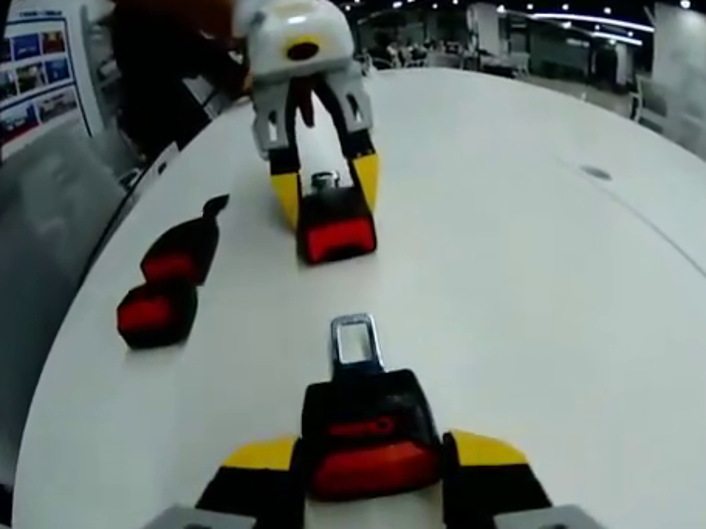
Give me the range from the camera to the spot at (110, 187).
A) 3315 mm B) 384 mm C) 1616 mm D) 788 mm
B) 384 mm

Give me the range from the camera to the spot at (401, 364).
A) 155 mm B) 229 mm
A) 155 mm

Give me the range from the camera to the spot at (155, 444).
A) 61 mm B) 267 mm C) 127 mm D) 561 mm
C) 127 mm

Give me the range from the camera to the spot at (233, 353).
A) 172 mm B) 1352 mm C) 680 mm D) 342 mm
A) 172 mm

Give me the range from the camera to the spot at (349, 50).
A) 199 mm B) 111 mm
A) 199 mm

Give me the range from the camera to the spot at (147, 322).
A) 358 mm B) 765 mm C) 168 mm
C) 168 mm

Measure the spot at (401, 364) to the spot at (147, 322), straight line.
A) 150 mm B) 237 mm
A) 150 mm

